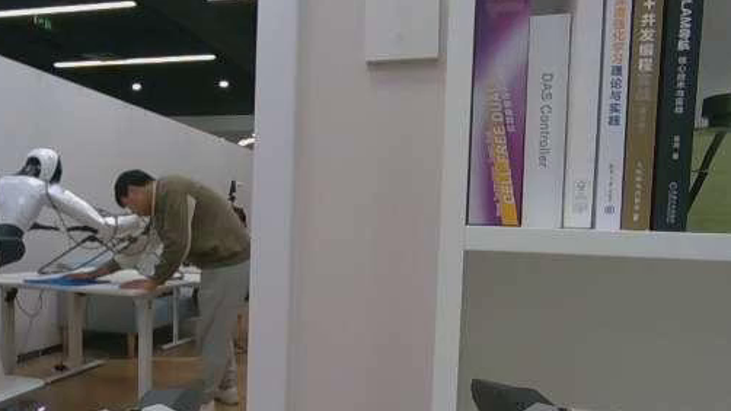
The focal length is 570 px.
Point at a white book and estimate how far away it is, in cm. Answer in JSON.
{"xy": [548, 57], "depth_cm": 45.4}
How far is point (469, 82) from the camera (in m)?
0.414
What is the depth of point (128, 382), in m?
3.728
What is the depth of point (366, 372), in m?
0.700
